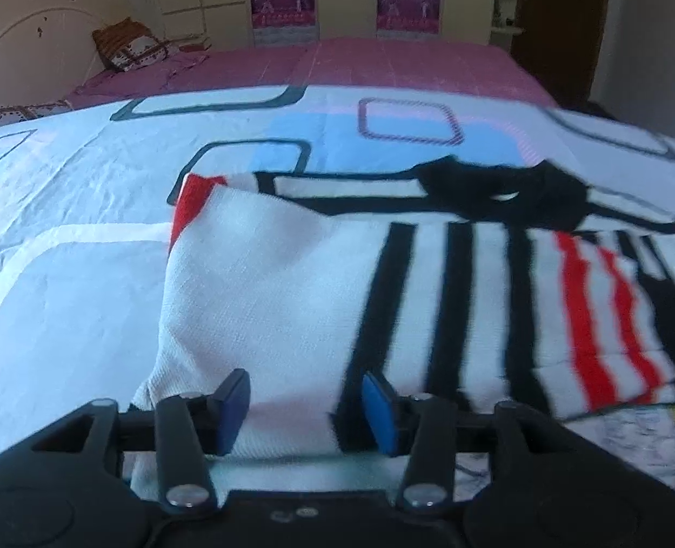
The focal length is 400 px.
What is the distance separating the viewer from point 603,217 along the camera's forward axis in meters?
0.283

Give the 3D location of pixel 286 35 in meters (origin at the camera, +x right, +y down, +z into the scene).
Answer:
(-0.288, -1.465, 2.143)

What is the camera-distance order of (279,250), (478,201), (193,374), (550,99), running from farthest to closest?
(550,99) → (478,201) → (279,250) → (193,374)

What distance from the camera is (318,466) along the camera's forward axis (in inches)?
5.94

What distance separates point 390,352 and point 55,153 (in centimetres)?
43.6

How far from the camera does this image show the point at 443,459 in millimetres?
71

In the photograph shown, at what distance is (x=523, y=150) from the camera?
1.196 ft

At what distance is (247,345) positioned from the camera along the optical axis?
18.3 cm

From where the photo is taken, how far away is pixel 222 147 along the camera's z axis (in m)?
0.356

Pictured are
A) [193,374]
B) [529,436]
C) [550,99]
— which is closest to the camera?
[529,436]

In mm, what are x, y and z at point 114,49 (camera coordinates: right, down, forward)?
(-982, -1032, 1402)

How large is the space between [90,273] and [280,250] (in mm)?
133

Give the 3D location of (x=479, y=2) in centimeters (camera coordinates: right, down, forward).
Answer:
(91.6, -169.0, 197.5)

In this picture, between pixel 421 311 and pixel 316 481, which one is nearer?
pixel 316 481

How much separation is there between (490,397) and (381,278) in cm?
8.5

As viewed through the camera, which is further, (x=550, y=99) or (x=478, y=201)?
(x=550, y=99)

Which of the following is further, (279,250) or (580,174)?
(580,174)

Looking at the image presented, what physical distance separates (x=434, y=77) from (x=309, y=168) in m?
1.152

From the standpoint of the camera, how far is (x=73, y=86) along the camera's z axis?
1.247m

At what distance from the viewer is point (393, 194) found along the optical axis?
0.960 ft

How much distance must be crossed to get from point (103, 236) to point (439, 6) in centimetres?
251.1

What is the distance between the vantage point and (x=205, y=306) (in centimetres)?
19.6

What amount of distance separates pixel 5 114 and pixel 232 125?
3.453 ft
